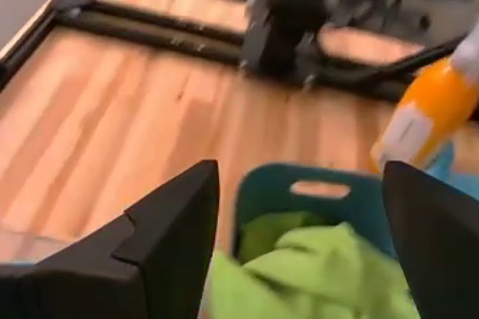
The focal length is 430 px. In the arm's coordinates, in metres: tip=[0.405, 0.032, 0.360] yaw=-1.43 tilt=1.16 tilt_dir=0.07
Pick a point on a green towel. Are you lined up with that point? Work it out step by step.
Green towel: pixel (322, 289)
Where the gripper would land if it went straight down: below the image
Error right in the image ≈ 0.075 m
Error up in the image ≈ 0.081 m
Image right, in the arm's axes = (cos(yaw), sin(yaw)) = (cos(-1.43), sin(-1.43)) = (0.140, -0.990)
Image up, in the arm's axes = (-sin(yaw), cos(yaw)) = (0.990, 0.140)
Move = error right · image right + error up · image up = 0.075 · (0.140, -0.990) + 0.081 · (0.990, 0.140) = (0.091, -0.063) m
New position = tip + move = (0.405, 0.032) + (0.091, -0.063) = (0.496, -0.031) m
Length of the move = √(0.091² + (-0.063)²) = 0.111 m
Lined up (within 0.02 m)? 0.111 ≥ 0.02, so no
